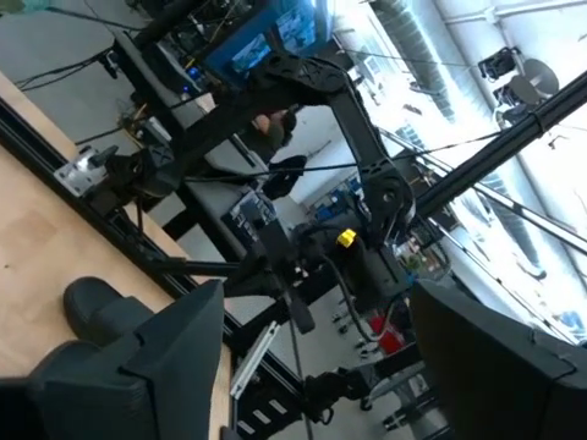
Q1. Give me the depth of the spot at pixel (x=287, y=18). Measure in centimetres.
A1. 108.6

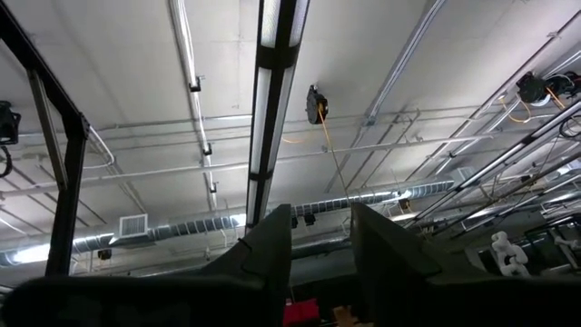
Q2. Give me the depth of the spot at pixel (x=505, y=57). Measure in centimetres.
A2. 285.1

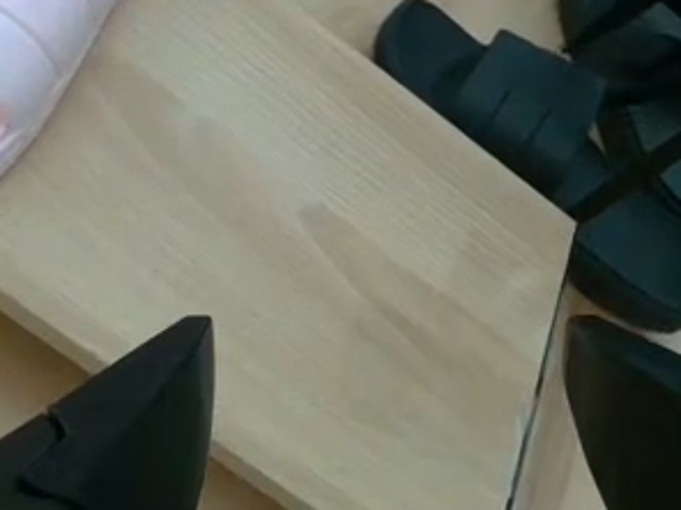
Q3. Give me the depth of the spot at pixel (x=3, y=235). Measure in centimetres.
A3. 22.0

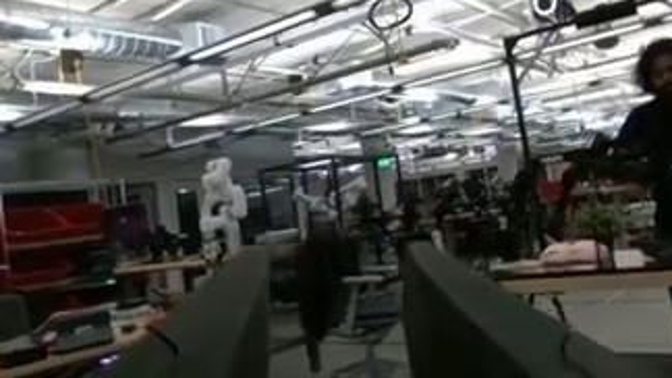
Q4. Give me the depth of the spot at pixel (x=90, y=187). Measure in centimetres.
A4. 504.0

